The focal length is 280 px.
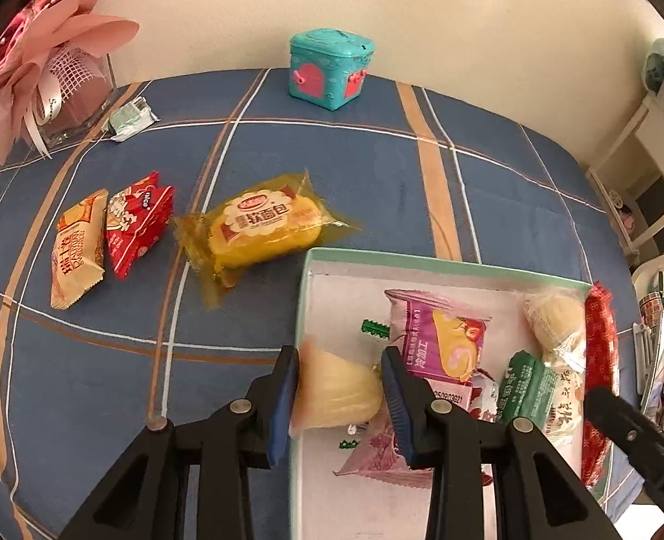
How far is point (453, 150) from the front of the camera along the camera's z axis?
0.28 meters

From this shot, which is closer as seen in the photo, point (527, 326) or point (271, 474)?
point (271, 474)

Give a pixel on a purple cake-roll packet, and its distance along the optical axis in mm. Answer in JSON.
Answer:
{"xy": [439, 334], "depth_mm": 120}

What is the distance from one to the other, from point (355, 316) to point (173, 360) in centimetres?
12.5

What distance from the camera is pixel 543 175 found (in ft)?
1.03

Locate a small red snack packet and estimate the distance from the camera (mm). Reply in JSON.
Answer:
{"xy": [136, 227], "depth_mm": 155}

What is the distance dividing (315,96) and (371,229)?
0.619 ft

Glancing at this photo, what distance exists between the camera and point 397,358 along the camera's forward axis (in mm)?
103

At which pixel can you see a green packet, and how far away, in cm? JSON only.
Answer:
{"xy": [524, 389], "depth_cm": 14.5}

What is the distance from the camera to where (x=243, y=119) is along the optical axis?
0.849 ft

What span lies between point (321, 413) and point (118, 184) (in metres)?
0.27

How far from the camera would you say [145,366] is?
0.15m

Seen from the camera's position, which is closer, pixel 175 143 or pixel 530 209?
pixel 175 143

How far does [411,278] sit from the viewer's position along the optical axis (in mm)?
193

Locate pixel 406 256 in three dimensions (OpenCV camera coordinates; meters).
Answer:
(0.048, -0.009, 0.178)

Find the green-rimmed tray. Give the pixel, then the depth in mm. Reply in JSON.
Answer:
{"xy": [435, 261], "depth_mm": 181}

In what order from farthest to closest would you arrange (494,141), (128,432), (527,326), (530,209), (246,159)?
(494,141)
(530,209)
(246,159)
(527,326)
(128,432)

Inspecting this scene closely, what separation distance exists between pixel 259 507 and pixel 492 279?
0.761 feet

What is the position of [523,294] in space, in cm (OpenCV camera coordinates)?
(17.1, 2.0, 20.8)

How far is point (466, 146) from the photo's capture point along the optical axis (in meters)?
0.29

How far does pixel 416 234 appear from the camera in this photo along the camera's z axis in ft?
0.73

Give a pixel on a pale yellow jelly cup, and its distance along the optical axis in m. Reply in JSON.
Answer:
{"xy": [339, 391], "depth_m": 0.109}

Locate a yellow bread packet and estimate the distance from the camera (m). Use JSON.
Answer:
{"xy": [266, 225], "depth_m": 0.153}
